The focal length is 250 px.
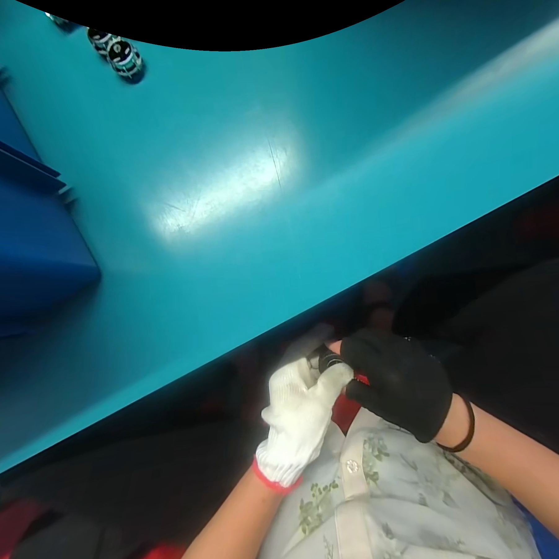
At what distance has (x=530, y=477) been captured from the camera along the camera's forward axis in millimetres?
210

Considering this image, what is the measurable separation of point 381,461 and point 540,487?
12.6 centimetres

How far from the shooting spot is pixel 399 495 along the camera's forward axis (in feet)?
0.807

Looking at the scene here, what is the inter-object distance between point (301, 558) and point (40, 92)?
0.464m

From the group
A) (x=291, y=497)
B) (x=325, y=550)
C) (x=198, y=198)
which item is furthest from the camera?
(x=198, y=198)

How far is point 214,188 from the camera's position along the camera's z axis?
41.8cm

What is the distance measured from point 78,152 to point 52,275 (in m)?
0.160

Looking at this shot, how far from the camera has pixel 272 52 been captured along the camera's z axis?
14.77 inches

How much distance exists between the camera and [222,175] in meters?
0.418

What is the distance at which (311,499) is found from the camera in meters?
0.263

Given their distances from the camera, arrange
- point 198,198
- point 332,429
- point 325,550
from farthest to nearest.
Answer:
point 198,198 > point 332,429 > point 325,550

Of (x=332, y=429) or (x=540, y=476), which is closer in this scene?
(x=540, y=476)

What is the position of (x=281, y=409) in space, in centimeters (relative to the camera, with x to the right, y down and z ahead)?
(0.2, 12.8, 24.5)

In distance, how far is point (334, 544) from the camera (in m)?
0.198

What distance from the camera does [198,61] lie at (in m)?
0.340

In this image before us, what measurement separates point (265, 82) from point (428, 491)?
569mm

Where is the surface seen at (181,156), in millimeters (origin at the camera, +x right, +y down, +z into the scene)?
(-146, -183, 373)

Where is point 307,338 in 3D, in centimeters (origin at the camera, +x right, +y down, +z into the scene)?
(3.2, 6.7, 28.4)

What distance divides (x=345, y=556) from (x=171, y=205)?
0.425 m

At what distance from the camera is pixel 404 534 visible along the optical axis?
19.8cm

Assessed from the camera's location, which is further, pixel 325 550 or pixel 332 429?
pixel 332 429

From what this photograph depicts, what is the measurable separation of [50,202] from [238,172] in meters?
0.287

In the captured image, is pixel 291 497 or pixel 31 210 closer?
pixel 31 210
